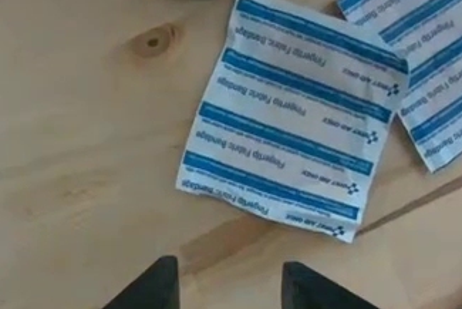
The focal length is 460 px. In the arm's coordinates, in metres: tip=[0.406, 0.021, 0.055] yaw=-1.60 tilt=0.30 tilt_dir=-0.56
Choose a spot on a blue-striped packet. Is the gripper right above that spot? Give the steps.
Blue-striped packet: pixel (290, 116)
Where the gripper would land: (202, 243)
Gap right in the image ≈ 0.028 m
Gap up in the image ≈ 0.043 m
Image right, in the arm's axes = (cos(yaw), sin(yaw)) = (cos(-1.60), sin(-1.60)) = (-0.029, -1.000)
Image up, in the arm's axes = (-sin(yaw), cos(yaw)) = (1.000, -0.029)
Move = gap right * image right + gap up * image up = 0.028 * (-0.029, -1.000) + 0.043 * (1.000, -0.029) = (0.042, -0.029) m
Target = tip + move = (0.406, 0.021) + (0.042, -0.029) = (0.448, -0.008) m
Distance to move = sqrt(0.042^2 + (-0.029)^2) = 0.051 m
Lined up (within 0.02 m)? 0.051 >= 0.02, so no
